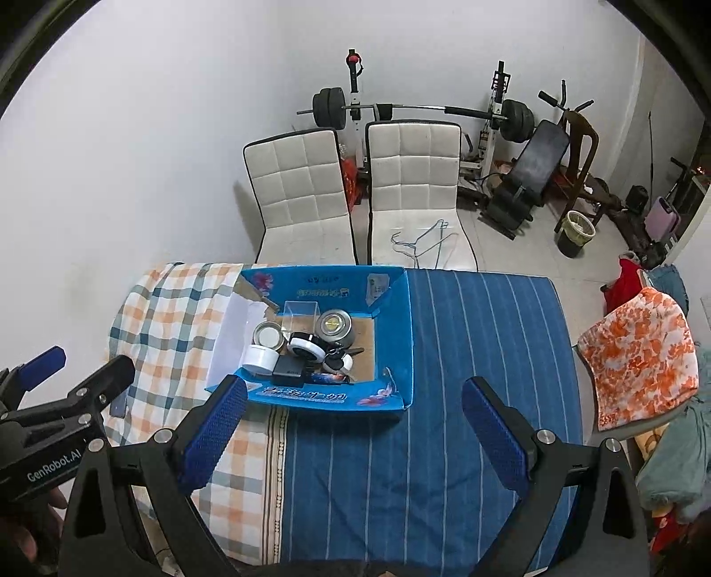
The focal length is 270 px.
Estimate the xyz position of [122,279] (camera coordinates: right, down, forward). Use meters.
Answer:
(-0.633, -0.058, 0.542)

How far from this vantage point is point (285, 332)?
0.517 m

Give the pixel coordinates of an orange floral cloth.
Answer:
(640, 355)

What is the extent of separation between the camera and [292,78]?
1396 millimetres

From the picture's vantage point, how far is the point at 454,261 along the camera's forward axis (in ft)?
3.106

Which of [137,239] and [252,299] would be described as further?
[137,239]

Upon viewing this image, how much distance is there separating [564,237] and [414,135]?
50.20 inches

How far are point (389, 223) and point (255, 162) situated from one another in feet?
1.984

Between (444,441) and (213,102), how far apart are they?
1.313 m

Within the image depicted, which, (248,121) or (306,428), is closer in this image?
(306,428)

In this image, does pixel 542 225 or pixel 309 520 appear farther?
pixel 542 225

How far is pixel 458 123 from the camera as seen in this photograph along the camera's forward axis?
156.6 cm

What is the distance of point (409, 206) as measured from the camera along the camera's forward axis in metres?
1.109

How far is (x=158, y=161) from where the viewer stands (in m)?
0.599

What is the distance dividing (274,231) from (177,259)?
473mm

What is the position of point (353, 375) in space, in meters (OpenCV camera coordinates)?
(-0.001, 0.130, 0.463)

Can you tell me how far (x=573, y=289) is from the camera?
127.1 cm

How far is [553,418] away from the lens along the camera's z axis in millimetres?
379
